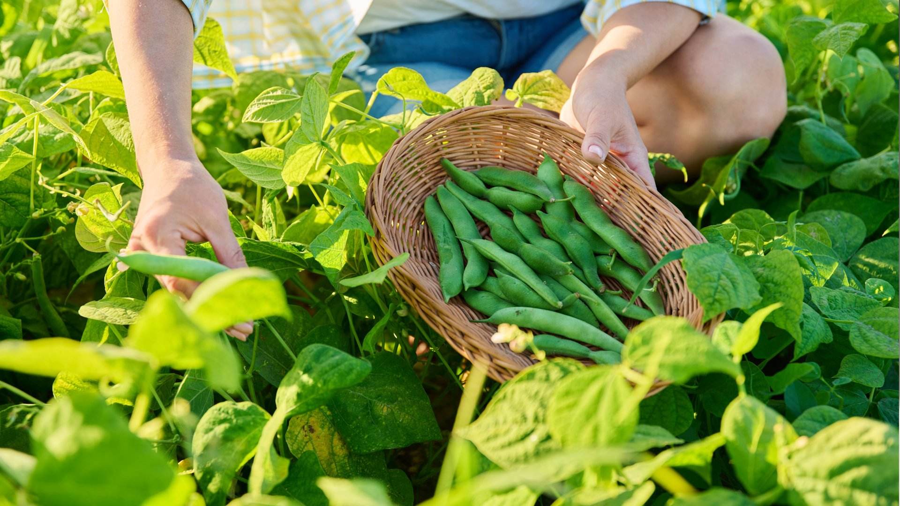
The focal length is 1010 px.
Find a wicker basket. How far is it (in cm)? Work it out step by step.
Location: (525, 154)
Opposite edges: (368, 200), (703, 238)
Apparent size = sqrt((703 - 368)^2 + (238 - 200)^2) = 337 px
True size: about 32.1 cm
Depth = focal length * true size / apparent size = 1010 * 32.1 / 337 = 96.2 cm
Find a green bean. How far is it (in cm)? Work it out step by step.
Location: (555, 325)
Opposite edges: (478, 320), (620, 343)
Apparent size = sqrt((620 - 478)^2 + (343 - 320)^2) = 144 px
True size: about 12.1 cm
Depth = focal length * true size / apparent size = 1010 * 12.1 / 144 = 84.9 cm
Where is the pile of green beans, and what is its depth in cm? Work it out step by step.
Location: (538, 257)
Opposite edges: (438, 189), (644, 319)
Apparent size = sqrt((644 - 438)^2 + (319 - 189)^2) = 244 px
True size: about 22.6 cm
Depth = focal length * true size / apparent size = 1010 * 22.6 / 244 = 93.5 cm
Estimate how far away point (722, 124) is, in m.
1.168
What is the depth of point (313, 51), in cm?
128.0
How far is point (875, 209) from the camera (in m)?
1.125
